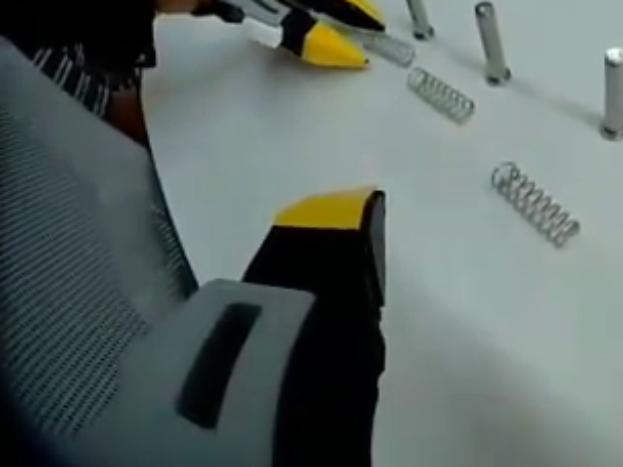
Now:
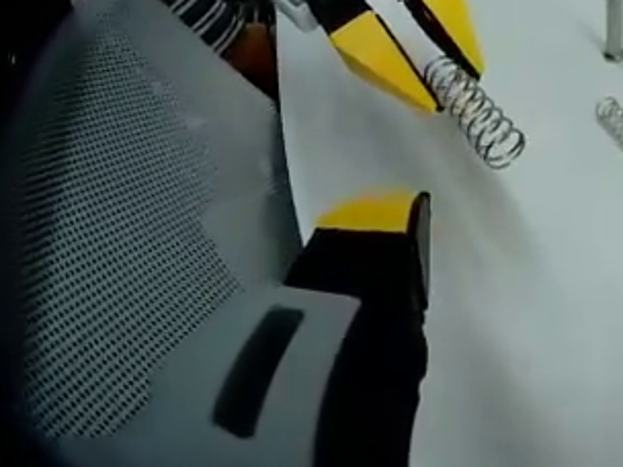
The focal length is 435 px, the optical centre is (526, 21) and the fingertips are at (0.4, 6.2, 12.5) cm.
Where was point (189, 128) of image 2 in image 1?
[82, 180]
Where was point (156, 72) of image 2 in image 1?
[50, 131]
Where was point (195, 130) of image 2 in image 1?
[88, 181]
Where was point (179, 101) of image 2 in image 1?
[73, 157]
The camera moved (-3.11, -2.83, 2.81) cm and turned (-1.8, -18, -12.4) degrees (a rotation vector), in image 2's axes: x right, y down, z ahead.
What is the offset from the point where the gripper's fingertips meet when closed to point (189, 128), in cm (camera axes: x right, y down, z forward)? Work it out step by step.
Same point in image 1: (82, 180)
Lens distortion: too large to triangulate
Depth ≈ 20.5 cm
Right of the camera ≈ -21.1 cm
Down from the camera ≈ 6.7 cm
From the fingertips = (right, down, depth) − fingertips = (-21.1, 6.7, 20.5) − (0.4, 6.2, 12.5) = (-21.5, 0.5, 8.0) cm
Would the fingertips close on that exact spot? no
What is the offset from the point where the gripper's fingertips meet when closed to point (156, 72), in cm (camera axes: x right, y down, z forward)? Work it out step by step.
Same point in image 1: (50, 131)
Lens distortion: too large to triangulate
Depth ≈ 19.8 cm
Right of the camera ≈ -23.3 cm
Down from the camera ≈ 3.2 cm
From the fingertips = (right, down, depth) − fingertips = (-23.3, 3.2, 19.8) − (0.4, 6.2, 12.5) = (-23.7, -3.0, 7.3) cm
Would the fingertips close on that exact spot? no
